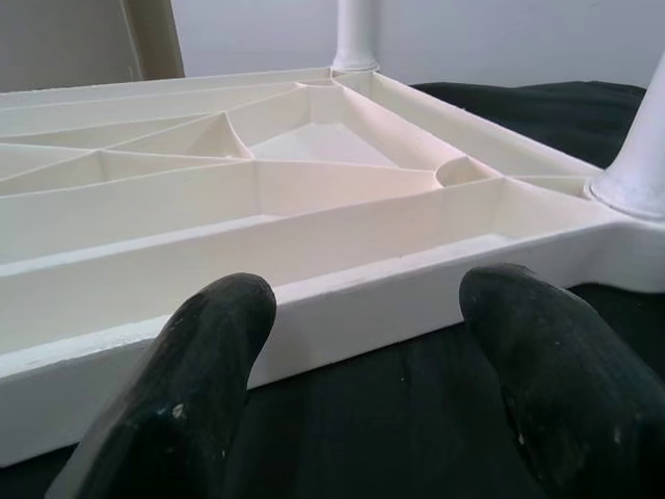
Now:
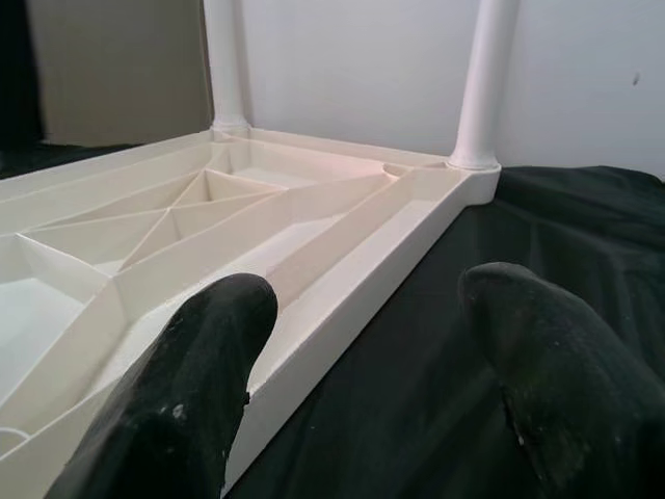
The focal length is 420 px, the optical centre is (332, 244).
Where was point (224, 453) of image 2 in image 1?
on the gripper
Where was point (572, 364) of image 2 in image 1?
on the gripper
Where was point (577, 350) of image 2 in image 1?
on the gripper
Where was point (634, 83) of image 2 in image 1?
out of view
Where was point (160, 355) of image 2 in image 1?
on the gripper
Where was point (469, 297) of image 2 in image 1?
on the gripper
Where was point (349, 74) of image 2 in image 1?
out of view
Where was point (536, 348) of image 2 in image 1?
on the gripper
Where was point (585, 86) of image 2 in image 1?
out of view
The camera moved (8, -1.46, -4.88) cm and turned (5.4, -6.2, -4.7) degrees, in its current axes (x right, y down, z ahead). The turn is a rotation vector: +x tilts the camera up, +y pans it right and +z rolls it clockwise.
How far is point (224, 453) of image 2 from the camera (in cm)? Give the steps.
In image 1: it moves with the camera, so can't triangulate
Depth ≈ 7.0 cm
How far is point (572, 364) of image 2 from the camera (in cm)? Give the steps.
In image 1: it moves with the camera, so can't triangulate
Depth ≈ 6.5 cm
